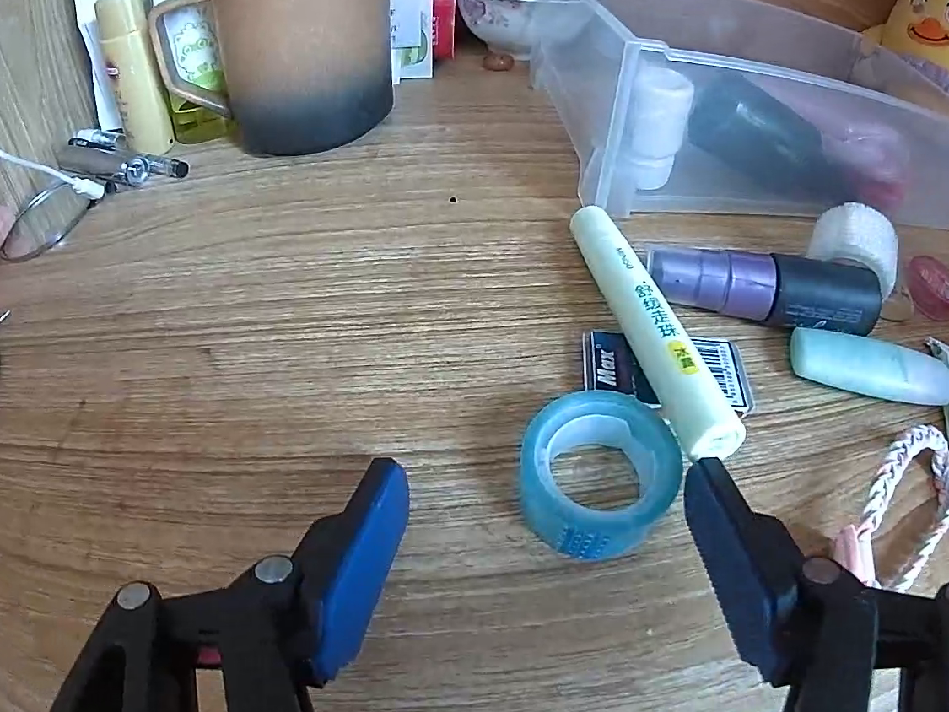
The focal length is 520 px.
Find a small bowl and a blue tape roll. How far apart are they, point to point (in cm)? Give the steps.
Small bowl: pixel (506, 24), depth ≈ 28.4 cm
Blue tape roll: pixel (577, 420), depth ≈ 12.7 cm
Difference in the image plane ≈ 22.0 cm
Depth difference = 28.4 − 12.7 = 15.7 cm
Total distance = √(difference in the image plane² + depth difference²) = √(22.0² + 15.7²) = 27.0 cm
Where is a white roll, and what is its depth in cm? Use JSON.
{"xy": [853, 233], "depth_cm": 16.3}
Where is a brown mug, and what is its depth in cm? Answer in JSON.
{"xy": [300, 1], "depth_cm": 16.3}
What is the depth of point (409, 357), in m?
0.153
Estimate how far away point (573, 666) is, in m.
0.100
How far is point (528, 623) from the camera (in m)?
0.106
